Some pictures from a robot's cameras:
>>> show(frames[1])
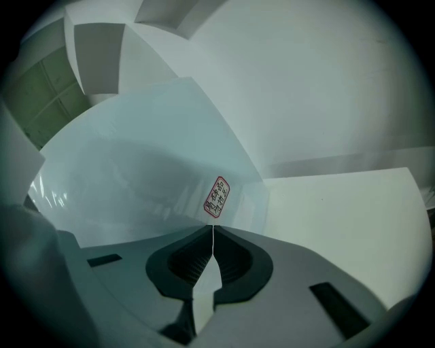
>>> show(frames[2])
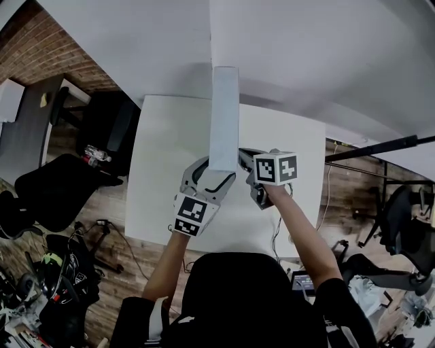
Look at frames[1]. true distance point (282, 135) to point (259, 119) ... 0.112 metres
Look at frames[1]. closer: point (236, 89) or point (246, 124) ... Point (236, 89)
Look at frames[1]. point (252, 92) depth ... 0.290 metres
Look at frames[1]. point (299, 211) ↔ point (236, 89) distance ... 0.427 metres
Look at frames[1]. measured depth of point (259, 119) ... 0.352 metres
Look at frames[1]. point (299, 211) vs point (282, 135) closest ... Point (299, 211)
